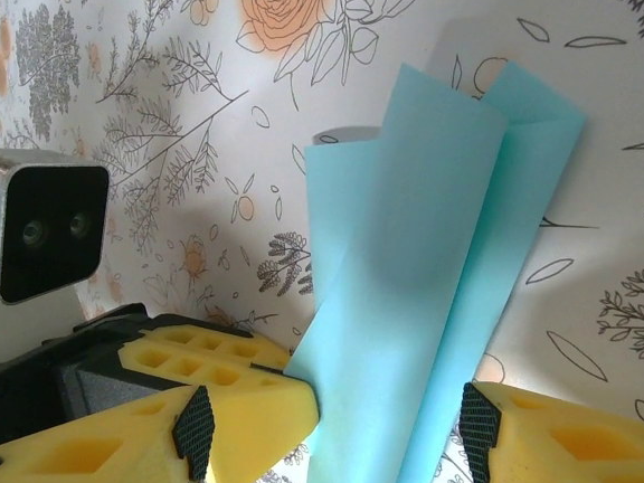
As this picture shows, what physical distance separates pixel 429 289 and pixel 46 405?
0.122 meters

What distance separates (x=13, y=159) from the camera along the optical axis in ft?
0.401

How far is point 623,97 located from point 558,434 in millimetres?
61

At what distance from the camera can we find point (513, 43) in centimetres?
9.0

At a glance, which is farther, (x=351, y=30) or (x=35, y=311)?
(x=35, y=311)

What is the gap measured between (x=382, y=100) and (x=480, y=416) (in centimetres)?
7.9

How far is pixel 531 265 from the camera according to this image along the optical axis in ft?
0.311

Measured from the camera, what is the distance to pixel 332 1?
0.396ft

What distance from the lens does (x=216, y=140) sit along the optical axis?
0.557ft

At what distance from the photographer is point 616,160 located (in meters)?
0.081

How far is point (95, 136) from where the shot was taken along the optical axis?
0.830ft

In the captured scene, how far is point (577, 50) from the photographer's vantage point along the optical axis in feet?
0.269

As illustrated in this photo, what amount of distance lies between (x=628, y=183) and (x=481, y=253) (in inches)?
1.19

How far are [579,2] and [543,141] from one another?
0.026 meters

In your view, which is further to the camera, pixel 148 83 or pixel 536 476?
pixel 148 83

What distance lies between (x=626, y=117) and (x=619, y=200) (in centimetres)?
1.5

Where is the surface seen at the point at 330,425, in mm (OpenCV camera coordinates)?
(3, 56, 134)

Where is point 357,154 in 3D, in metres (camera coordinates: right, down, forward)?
(0.010, -0.024, 0.119)

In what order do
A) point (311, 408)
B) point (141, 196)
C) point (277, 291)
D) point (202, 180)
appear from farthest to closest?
point (141, 196)
point (202, 180)
point (277, 291)
point (311, 408)

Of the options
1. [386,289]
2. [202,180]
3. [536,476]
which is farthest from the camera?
[202,180]

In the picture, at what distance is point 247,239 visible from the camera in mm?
166

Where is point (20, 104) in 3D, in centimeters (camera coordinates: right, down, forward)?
(-24.1, -10.9, 34.9)

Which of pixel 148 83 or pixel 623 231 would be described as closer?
pixel 623 231
